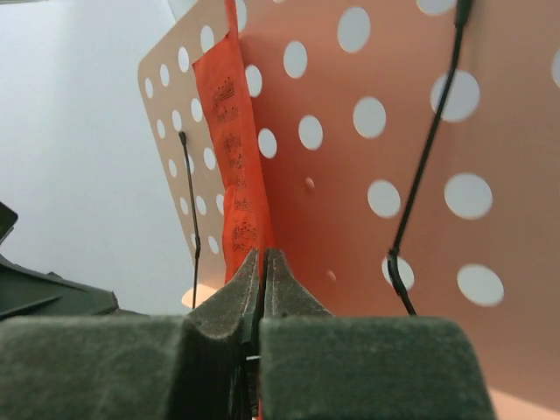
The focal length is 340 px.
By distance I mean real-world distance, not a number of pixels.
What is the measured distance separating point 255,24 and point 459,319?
0.206m

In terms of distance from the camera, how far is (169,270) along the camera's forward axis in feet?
2.577

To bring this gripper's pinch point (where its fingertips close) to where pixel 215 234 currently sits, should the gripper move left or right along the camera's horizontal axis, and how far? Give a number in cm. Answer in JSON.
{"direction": "left", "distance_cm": 6.0}

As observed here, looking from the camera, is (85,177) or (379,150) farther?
(85,177)

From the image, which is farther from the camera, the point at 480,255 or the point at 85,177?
the point at 85,177

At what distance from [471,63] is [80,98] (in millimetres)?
721

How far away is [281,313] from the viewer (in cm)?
7.9

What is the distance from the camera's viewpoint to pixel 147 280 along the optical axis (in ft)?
2.467

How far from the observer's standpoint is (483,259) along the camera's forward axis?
15.0 centimetres

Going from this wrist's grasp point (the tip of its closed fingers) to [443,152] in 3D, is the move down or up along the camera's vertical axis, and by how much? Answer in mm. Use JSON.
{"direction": "up", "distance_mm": 46}

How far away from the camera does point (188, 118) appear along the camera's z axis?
0.314m

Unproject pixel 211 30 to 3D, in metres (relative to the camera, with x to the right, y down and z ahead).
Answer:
(-0.052, -0.133, 0.249)

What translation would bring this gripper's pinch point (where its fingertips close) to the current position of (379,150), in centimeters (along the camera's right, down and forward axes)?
(5.5, -5.1, 2.5)

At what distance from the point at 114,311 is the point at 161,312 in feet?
1.881

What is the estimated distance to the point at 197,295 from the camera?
388 mm

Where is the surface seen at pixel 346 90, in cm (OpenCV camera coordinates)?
(3.3, -6.4, 17.8)

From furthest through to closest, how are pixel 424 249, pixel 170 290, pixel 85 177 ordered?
1. pixel 170 290
2. pixel 85 177
3. pixel 424 249

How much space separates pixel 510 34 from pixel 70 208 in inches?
28.34

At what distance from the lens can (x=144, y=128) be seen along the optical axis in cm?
74.4

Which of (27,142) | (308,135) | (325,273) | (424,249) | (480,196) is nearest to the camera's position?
(480,196)

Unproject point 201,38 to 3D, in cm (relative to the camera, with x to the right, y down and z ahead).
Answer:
(-6.2, -13.3, 26.1)

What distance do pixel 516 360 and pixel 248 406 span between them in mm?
140

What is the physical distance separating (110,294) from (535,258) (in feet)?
0.822

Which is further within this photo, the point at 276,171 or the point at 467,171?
the point at 276,171

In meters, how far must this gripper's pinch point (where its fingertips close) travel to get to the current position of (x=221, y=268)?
0.214

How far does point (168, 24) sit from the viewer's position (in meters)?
0.780

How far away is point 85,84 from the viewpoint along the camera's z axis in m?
0.662
